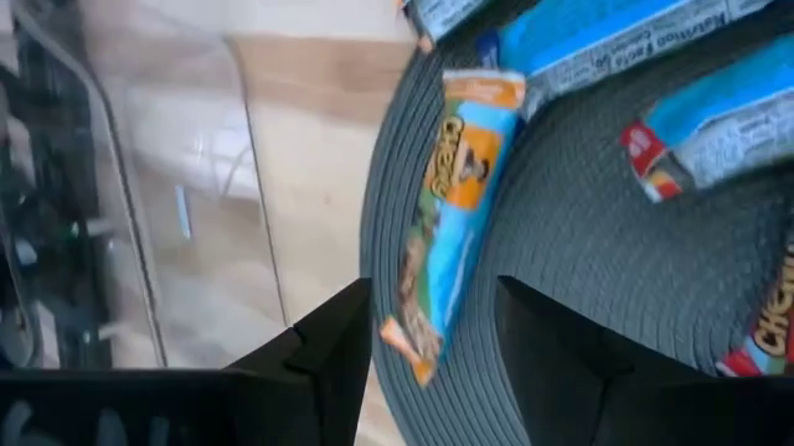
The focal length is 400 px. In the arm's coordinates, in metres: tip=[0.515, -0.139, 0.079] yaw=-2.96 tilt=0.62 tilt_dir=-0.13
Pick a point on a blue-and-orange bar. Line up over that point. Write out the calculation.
Blue-and-orange bar: at (449, 223)
Going straight down, the gripper lands at: (523, 247)
Error right in the picture ≈ -0.020 m
Error up in the picture ≈ 0.013 m
Picture right, in the arm's axes = (cos(yaw), sin(yaw)) = (cos(-2.96), sin(-2.96)) = (-0.984, -0.181)
Picture up, in the arm's axes = (-sin(yaw), cos(yaw)) = (0.181, -0.984)
Move = error right × picture right + error up × picture up = -0.020 × (-0.984, -0.181) + 0.013 × (0.181, -0.984) = (0.022, -0.009) m
New position = tip + move = (0.515, -0.139) + (0.022, -0.009) = (0.537, -0.148) m
Distance to move = √(0.022² + (-0.009)²) = 0.024 m
Lined up to begin with (within 0.02 m)? 0.024 ≥ 0.02, so no
